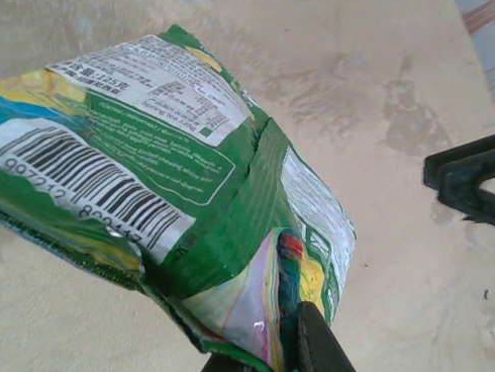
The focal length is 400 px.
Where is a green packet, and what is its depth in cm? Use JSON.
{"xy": [127, 157], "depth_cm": 7.8}
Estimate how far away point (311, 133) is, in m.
0.30
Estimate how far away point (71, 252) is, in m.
0.07
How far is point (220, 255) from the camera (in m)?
0.07
